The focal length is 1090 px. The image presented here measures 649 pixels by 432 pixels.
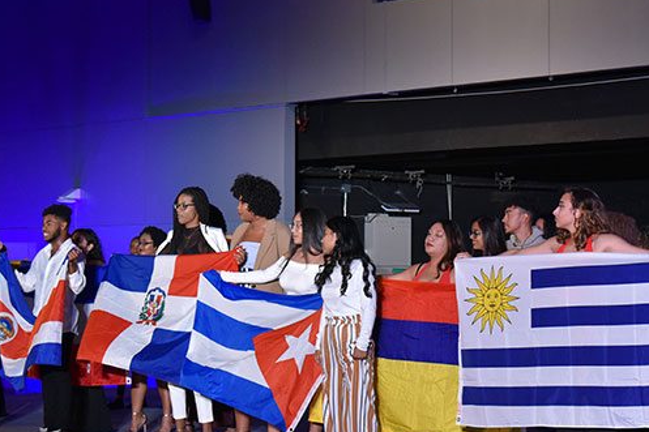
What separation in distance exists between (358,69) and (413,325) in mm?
5344

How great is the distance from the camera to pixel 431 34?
10.8m

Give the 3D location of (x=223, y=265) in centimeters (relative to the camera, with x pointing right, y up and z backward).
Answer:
(-66, -33, -718)

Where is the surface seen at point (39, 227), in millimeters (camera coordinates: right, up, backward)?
(-3656, -151, -13912)

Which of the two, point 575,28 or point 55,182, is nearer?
point 575,28

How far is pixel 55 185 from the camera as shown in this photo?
1372cm

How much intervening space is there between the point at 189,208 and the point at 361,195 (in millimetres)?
6191

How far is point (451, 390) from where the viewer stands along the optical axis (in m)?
6.25

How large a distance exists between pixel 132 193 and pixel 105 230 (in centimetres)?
62

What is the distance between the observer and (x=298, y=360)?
6.59m

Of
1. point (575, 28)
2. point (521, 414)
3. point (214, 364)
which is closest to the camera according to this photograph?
point (521, 414)

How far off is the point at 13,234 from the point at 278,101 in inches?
179

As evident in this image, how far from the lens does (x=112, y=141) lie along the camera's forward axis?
1314 cm

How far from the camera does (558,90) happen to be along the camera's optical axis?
10.5m

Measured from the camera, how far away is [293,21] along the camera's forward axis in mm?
11667

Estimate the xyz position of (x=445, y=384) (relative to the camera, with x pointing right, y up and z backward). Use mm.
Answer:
(700, -971, -6268)

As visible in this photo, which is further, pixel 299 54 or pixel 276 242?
pixel 299 54

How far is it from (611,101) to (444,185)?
4772 millimetres

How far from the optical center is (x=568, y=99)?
1041 cm

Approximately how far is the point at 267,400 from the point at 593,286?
7.02 ft

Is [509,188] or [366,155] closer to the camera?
[366,155]

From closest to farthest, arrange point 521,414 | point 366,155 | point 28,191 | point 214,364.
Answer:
1. point 521,414
2. point 214,364
3. point 366,155
4. point 28,191

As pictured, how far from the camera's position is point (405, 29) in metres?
10.9
